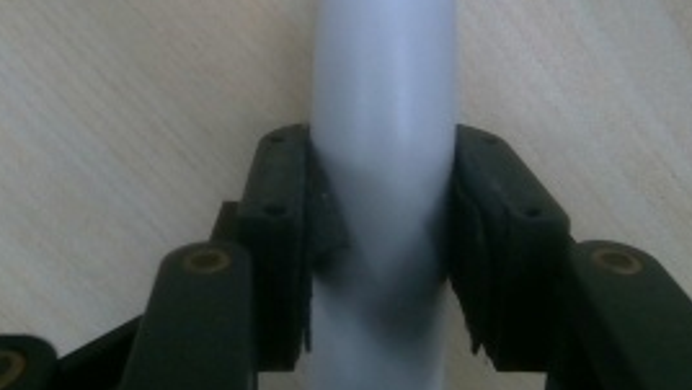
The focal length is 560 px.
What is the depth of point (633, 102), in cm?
11.4
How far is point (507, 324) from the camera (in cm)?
7.4
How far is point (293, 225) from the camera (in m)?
0.071
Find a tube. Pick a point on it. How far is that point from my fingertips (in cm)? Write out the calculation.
Where the fingertips would meet: pixel (368, 164), depth ≈ 11.2 cm
Tube: pixel (383, 114), depth ≈ 8.2 cm
Ahead = object depth - fingertip depth = 8.2 - 11.2 = -3.0 cm
Right of the fingertips ≈ 0.0 cm
Down from the fingertips ≈ -0.9 cm
Total distance = √(ahead² + right² + down²) = √((-3.0)² + 0.0² + (-0.9)²) = 3.1 cm
